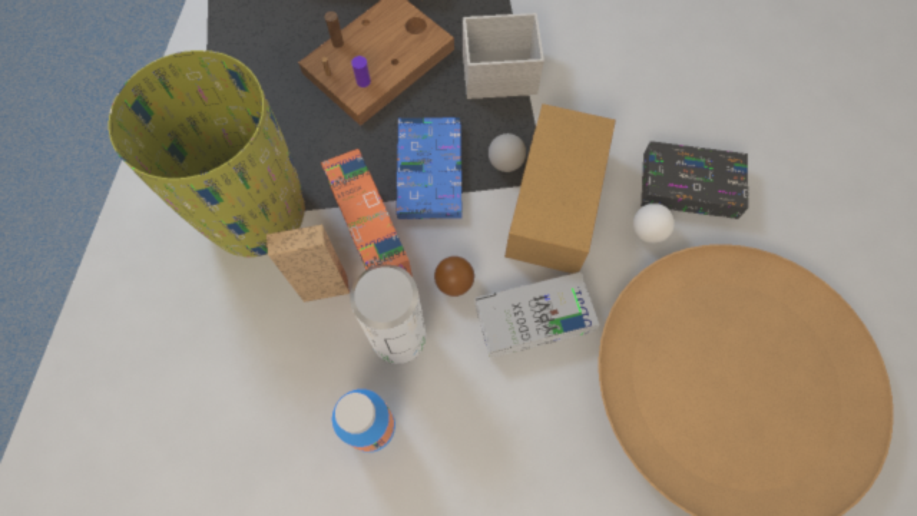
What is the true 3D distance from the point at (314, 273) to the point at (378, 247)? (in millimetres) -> 62
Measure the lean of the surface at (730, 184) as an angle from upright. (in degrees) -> 90
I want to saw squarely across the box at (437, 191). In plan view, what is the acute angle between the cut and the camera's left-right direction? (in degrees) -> 1
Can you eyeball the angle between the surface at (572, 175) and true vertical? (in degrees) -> 90
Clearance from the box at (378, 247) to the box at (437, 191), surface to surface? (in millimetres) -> 12
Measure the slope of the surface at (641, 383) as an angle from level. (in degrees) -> 0
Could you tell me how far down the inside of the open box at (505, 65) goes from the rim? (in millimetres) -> 55
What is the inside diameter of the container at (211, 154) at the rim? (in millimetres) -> 118
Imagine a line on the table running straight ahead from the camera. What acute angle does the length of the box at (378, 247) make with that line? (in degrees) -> 24
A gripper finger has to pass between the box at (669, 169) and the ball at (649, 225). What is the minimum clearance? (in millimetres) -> 9
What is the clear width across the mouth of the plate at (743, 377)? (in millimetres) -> 262
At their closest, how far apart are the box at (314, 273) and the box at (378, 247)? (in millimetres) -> 19
